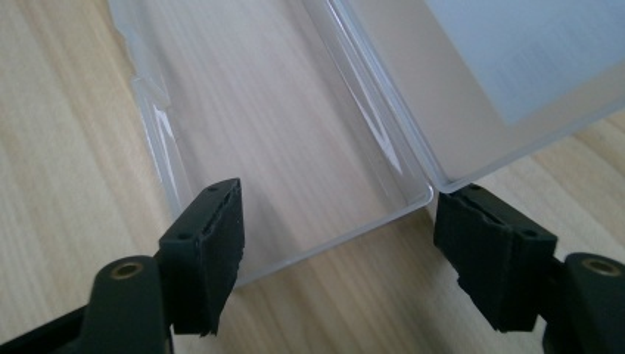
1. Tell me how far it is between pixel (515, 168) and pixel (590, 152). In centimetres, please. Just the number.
2.8
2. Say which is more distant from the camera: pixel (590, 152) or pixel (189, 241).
pixel (590, 152)
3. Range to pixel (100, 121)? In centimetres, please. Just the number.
12.0
